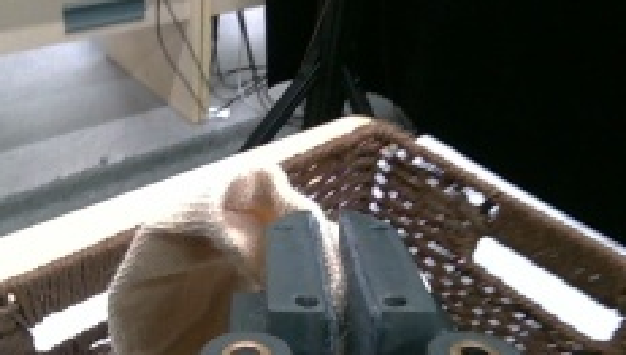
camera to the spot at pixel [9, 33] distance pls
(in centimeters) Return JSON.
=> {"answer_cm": 133.4}
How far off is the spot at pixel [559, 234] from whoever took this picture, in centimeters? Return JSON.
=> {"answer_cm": 30.5}
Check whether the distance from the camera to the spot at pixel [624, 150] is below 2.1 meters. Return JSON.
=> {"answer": true}
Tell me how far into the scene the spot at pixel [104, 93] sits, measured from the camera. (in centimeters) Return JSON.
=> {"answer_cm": 190.8}
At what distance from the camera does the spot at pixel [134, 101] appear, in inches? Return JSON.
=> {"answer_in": 74.3}
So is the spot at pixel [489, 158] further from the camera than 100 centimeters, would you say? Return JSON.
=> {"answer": true}
